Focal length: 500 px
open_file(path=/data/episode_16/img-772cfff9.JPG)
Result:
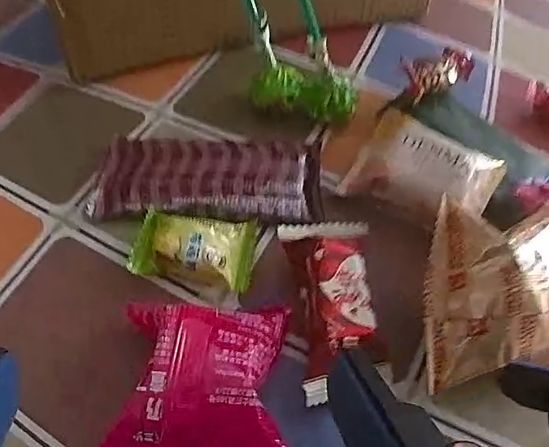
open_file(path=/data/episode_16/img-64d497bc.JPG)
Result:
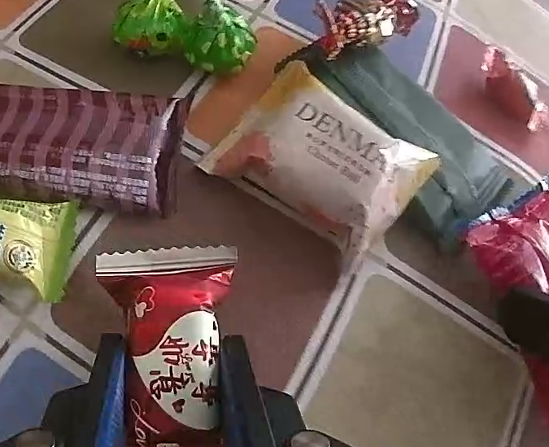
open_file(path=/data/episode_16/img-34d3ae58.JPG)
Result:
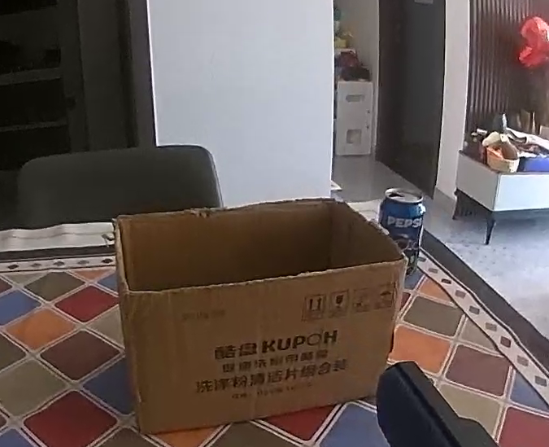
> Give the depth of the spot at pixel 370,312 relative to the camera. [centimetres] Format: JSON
{"estimate_cm": 40.5}
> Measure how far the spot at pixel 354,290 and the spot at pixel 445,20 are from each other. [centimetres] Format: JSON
{"estimate_cm": 274.7}
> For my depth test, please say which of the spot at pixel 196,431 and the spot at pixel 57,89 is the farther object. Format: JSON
{"estimate": "spot at pixel 57,89"}
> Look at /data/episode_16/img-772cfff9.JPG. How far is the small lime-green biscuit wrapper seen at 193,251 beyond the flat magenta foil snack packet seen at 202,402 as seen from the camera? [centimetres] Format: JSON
{"estimate_cm": 4.9}
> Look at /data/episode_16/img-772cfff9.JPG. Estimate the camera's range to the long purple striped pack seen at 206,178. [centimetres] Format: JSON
{"estimate_cm": 20.0}
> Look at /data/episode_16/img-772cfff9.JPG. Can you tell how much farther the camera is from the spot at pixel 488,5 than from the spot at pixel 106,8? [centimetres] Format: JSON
{"estimate_cm": 11.7}
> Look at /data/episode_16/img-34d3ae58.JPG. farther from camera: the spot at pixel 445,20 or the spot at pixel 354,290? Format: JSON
{"estimate": "spot at pixel 445,20"}
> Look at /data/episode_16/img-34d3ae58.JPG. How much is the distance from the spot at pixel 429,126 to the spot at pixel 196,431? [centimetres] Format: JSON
{"estimate_cm": 313.5}
